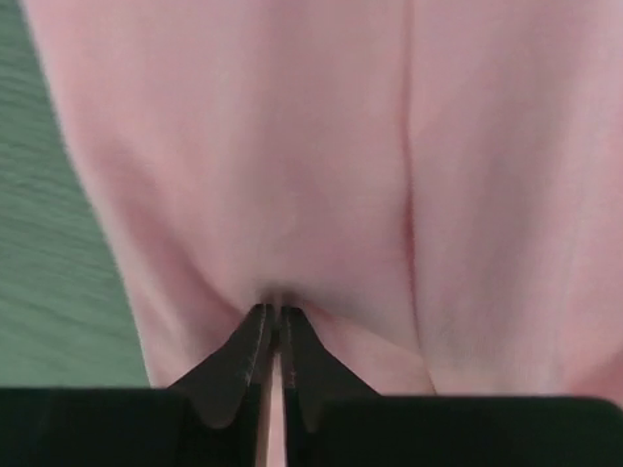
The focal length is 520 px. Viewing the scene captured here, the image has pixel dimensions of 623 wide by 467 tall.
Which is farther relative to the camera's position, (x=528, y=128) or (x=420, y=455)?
(x=528, y=128)

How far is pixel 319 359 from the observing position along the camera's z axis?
101mm

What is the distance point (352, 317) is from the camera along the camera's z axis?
0.15m

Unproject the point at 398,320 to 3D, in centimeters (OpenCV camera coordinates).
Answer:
(2.4, 2.5, 14.7)

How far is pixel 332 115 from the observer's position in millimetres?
134

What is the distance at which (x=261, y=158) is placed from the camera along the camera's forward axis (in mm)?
139

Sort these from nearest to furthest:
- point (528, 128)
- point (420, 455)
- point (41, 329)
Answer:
point (420, 455) → point (528, 128) → point (41, 329)

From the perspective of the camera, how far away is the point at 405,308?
145 millimetres

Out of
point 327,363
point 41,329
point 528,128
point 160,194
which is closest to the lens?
point 327,363

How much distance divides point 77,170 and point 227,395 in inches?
3.94

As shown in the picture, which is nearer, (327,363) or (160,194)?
(327,363)

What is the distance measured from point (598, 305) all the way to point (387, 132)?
7.1 centimetres

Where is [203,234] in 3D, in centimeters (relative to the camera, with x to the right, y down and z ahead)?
(-3.1, 0.0, 14.8)

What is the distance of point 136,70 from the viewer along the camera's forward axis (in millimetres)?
139

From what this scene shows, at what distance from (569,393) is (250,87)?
119mm

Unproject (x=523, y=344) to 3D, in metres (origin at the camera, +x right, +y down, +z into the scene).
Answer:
(0.056, 0.029, 0.138)

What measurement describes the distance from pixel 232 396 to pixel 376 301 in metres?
0.07

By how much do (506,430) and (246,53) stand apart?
11.8 centimetres

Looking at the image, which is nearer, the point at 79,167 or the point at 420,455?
the point at 420,455

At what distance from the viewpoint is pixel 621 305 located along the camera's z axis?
0.444 feet

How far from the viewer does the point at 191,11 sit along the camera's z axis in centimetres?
13.2

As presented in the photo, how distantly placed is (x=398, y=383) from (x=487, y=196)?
0.06 meters

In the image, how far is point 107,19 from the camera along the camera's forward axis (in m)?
0.14
